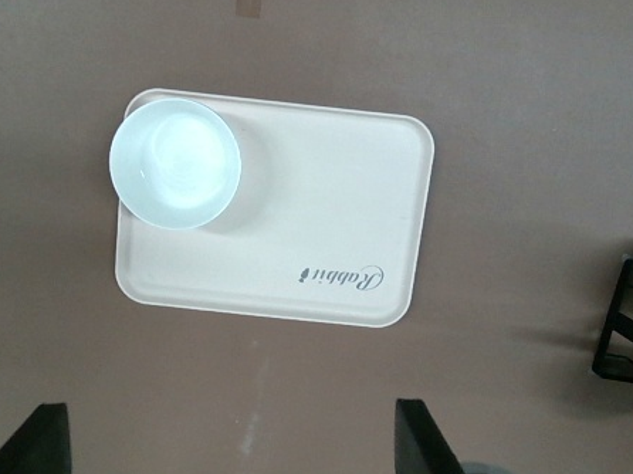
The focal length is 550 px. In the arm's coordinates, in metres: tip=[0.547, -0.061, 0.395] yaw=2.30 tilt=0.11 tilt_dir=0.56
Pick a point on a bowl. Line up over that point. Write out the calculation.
Bowl: pixel (175, 153)
Where the gripper would land: (266, 188)
Offset right in the picture ≈ -0.088 m
Offset up in the picture ≈ 0.038 m
Picture right, in the arm's axes = (cos(yaw), sin(yaw)) = (cos(2.30), sin(2.30)) = (-0.666, 0.746)
Picture up, in the arm's axes = (-sin(yaw), cos(yaw)) = (-0.746, -0.666)
Move = offset right * picture right + offset up * picture up = -0.088 * (-0.666, 0.746) + 0.038 * (-0.746, -0.666) = (0.030, -0.091) m
Target = tip + move = (0.547, -0.061) + (0.030, -0.091) = (0.577, -0.152) m
Length of the move = sqrt(0.030^2 + (-0.091)^2) = 0.096 m
Lined up already (within 0.02 m)? 0.096 >= 0.02, so no
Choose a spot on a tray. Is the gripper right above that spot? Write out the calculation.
Tray: pixel (314, 240)
Where the gripper would land: (266, 188)
Offset right in the picture ≈ 0.048 m
Offset up in the picture ≈ -0.055 m
Picture right, in the arm's axes = (cos(yaw), sin(yaw)) = (cos(2.30), sin(2.30)) = (-0.666, 0.746)
Picture up, in the arm's axes = (-sin(yaw), cos(yaw)) = (-0.746, -0.666)
Move = offset right * picture right + offset up * picture up = 0.048 * (-0.666, 0.746) + (-0.055) * (-0.746, -0.666) = (0.009, 0.072) m
Target = tip + move = (0.547, -0.061) + (0.009, 0.072) = (0.556, 0.011) m
Length of the move = sqrt(0.009^2 + 0.072^2) = 0.073 m
Lined up (within 0.02 m)? 0.073 >= 0.02, so no
